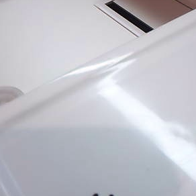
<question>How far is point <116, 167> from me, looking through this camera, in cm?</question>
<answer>about 13.6 cm</answer>
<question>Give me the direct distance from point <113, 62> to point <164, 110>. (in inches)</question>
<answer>about 1.7 in</answer>
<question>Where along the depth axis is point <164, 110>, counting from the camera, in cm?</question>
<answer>about 15.4 cm</answer>
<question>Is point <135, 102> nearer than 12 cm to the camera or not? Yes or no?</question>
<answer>no</answer>
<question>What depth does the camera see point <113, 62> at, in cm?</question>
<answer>about 17.5 cm</answer>
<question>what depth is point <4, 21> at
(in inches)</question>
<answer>about 18.4 in</answer>
